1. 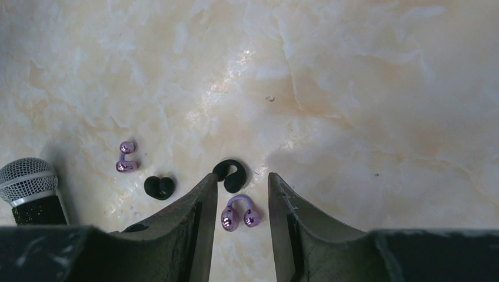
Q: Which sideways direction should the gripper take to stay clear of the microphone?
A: Right
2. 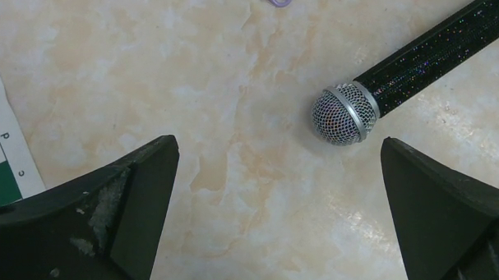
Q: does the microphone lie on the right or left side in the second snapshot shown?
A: Right
